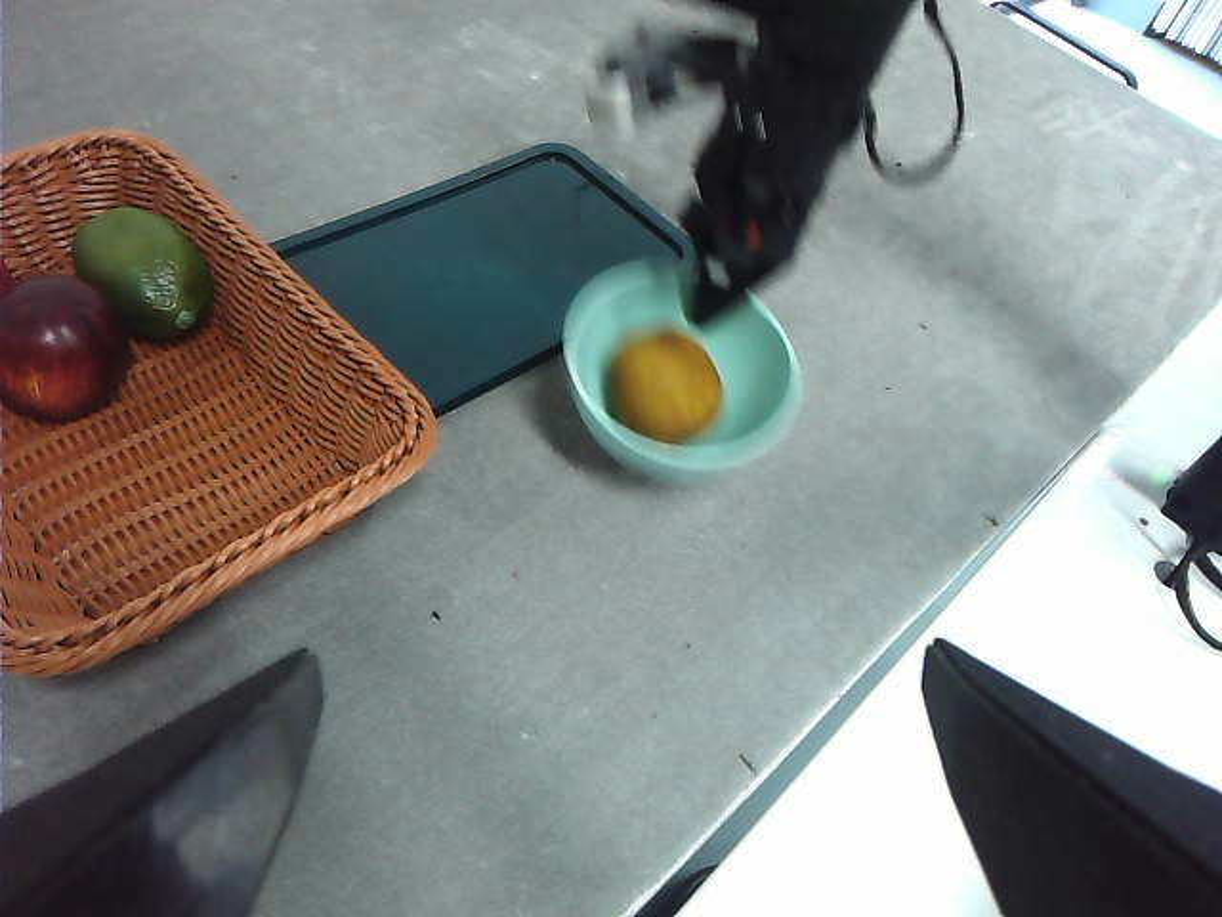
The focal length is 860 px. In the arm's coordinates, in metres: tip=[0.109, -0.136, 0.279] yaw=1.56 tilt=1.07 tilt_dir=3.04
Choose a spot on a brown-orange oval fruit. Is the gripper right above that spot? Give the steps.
Brown-orange oval fruit: pixel (665, 384)
Spot straight below the gripper: below the image
Offset right in the image ≈ 0.052 m
Offset up in the image ≈ 0.270 m
Image right, in the arm's axes = (cos(yaw), sin(yaw)) = (cos(1.56), sin(1.56)) = (0.011, 1.000)
Image up, in the arm's axes = (-sin(yaw), cos(yaw)) = (-1.000, 0.011)
Move = offset right × image right + offset up × image up = 0.052 × (0.011, 1.000) + 0.270 × (-1.000, 0.011) = (-0.269, 0.055) m
Goal = tip + move = (0.109, -0.136) + (-0.269, 0.055) = (-0.160, -0.081) m
Distance to move = √((-0.269)² + 0.055²) = 0.275 m
Lined up (within 0.02 m)? 0.275 ≥ 0.02, so no
